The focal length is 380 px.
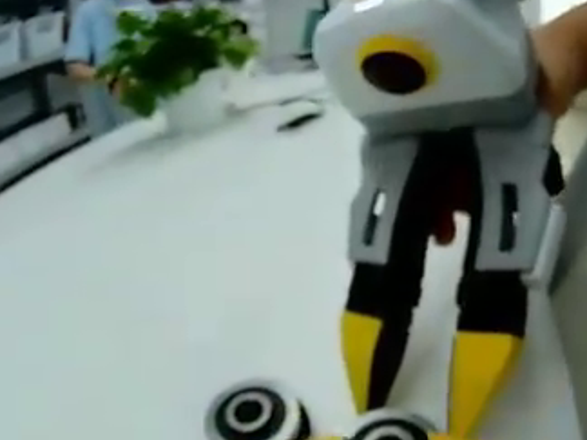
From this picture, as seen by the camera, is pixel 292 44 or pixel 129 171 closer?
pixel 129 171

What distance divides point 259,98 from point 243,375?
1.02 meters

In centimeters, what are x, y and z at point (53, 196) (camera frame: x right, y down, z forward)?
(-46.2, -5.5, 63.1)

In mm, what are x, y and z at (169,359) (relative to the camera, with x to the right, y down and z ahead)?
(-75, 78, 207)

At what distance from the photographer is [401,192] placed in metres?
0.16

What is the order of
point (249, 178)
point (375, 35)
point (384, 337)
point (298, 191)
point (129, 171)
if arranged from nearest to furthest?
1. point (375, 35)
2. point (384, 337)
3. point (298, 191)
4. point (249, 178)
5. point (129, 171)

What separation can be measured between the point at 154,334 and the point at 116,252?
151 millimetres

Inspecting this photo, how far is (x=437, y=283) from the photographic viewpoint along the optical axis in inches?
8.82

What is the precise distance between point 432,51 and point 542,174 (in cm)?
5.9

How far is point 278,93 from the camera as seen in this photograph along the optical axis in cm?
115.4

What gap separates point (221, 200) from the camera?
414mm

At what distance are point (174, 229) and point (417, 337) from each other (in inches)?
10.37

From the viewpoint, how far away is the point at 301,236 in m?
0.31

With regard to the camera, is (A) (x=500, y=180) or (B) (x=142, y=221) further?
(B) (x=142, y=221)

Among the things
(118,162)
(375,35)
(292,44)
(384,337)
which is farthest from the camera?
(292,44)

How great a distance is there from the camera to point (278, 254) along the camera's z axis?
289 millimetres

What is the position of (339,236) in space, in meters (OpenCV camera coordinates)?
(0.036, 0.013, 0.297)

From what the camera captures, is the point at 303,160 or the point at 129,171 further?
the point at 129,171

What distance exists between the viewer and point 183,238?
34.6 cm

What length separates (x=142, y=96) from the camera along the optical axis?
2.457 ft

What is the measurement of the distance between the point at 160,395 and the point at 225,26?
0.75m

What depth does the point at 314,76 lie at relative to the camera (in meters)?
1.49

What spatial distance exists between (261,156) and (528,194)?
0.45m
